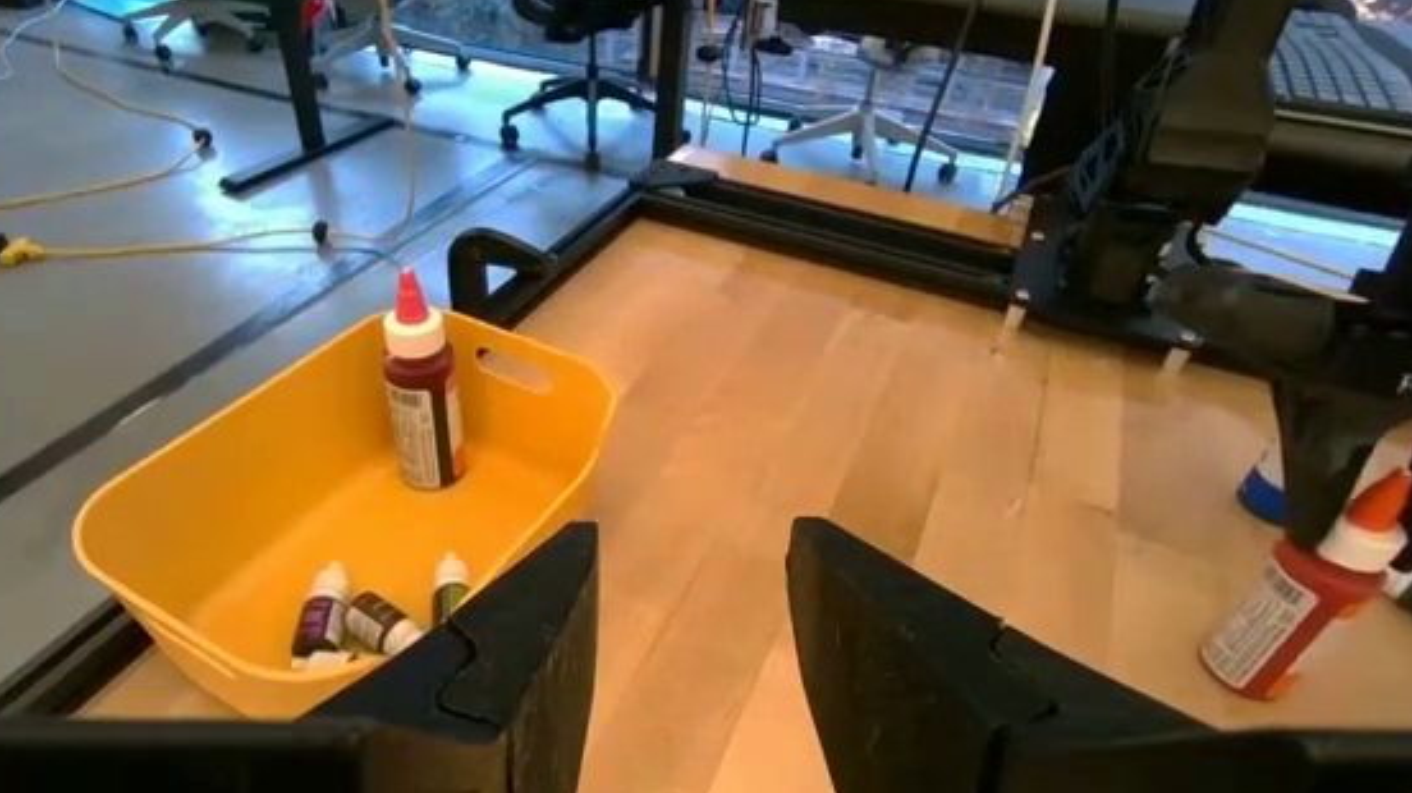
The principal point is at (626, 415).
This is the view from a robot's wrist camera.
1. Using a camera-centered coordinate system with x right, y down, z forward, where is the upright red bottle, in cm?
(-10.3, -0.3, 40.7)
